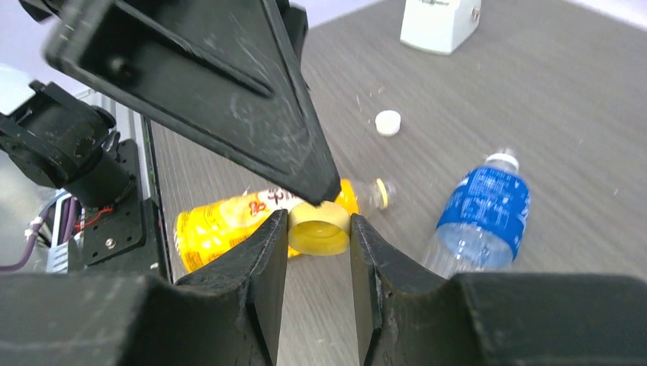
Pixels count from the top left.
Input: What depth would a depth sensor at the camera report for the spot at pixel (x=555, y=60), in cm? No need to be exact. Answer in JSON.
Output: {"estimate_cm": 46}
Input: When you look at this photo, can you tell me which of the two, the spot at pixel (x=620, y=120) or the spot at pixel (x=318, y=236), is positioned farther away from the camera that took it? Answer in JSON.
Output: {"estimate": "spot at pixel (x=620, y=120)"}
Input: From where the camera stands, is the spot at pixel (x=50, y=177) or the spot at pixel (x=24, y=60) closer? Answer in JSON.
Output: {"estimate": "spot at pixel (x=50, y=177)"}
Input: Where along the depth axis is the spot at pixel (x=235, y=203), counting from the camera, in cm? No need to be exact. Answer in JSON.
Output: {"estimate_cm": 31}
